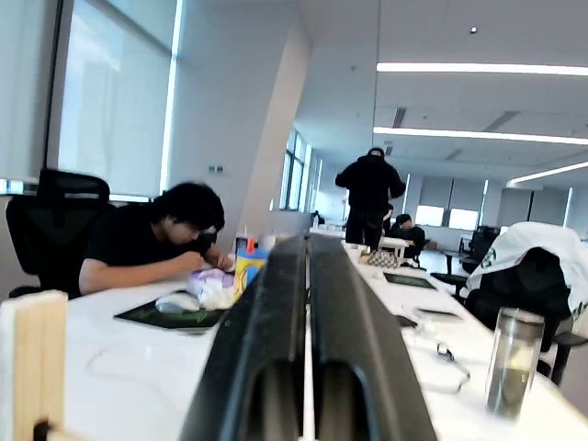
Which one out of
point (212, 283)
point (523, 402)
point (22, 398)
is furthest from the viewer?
point (212, 283)

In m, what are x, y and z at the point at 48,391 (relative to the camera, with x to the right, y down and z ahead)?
(-0.189, 0.119, 0.207)

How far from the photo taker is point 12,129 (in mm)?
1536

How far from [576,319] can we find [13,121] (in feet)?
10.033

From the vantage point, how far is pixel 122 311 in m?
0.728

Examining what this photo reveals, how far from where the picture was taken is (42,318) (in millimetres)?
208

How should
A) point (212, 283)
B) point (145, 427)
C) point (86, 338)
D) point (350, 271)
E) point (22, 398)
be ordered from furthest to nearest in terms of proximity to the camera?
1. point (212, 283)
2. point (86, 338)
3. point (145, 427)
4. point (22, 398)
5. point (350, 271)

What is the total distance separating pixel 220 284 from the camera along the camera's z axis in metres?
0.871

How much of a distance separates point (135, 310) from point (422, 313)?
2.918ft

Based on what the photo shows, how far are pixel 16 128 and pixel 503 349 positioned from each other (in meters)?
2.363

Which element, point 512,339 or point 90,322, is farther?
point 90,322

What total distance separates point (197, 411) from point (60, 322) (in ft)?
0.796

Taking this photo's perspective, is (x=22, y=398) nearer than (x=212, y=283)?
Yes

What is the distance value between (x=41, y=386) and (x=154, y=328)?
494 millimetres

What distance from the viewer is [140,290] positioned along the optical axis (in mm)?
896

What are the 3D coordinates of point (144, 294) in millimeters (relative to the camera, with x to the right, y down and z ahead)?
(-480, 190, 872)

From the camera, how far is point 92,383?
44.8cm

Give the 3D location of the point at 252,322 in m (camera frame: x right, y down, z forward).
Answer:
(-0.010, 0.019, 0.061)

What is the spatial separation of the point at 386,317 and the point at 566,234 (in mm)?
1808

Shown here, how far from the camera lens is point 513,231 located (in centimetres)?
153.9

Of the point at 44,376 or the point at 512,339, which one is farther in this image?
the point at 512,339

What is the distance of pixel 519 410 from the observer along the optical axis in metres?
0.460

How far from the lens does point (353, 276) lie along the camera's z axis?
0.072 metres
